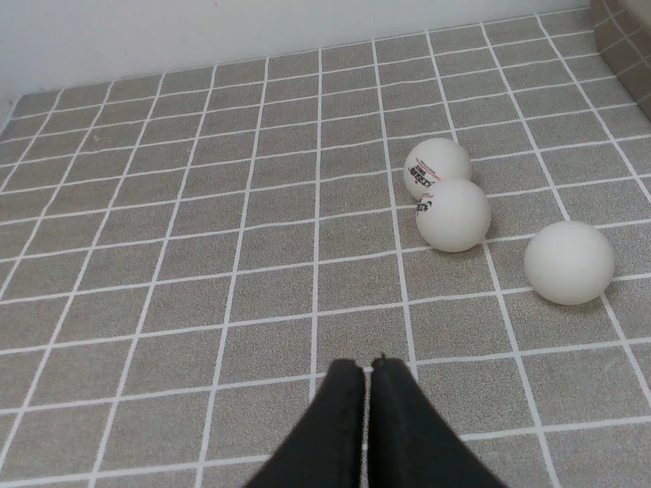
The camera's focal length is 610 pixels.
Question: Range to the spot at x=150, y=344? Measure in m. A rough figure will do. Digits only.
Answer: 0.32

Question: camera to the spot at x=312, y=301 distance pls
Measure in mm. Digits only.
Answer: 324

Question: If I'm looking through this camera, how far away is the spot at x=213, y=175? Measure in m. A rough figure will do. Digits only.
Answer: 0.43

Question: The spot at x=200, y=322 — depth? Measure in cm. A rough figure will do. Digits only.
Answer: 33

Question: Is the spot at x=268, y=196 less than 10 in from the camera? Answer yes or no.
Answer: No.

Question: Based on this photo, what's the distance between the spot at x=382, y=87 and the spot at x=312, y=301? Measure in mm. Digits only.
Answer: 230

